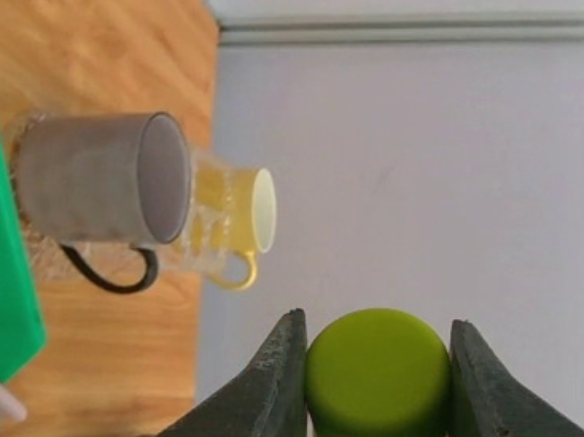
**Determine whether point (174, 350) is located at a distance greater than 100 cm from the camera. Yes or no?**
no

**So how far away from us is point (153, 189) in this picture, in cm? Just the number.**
49.1

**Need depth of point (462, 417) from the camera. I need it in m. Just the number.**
0.103

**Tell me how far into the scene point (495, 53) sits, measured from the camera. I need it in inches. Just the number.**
34.2

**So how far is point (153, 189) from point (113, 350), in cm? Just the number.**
18.4

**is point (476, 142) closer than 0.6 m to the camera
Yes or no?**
no

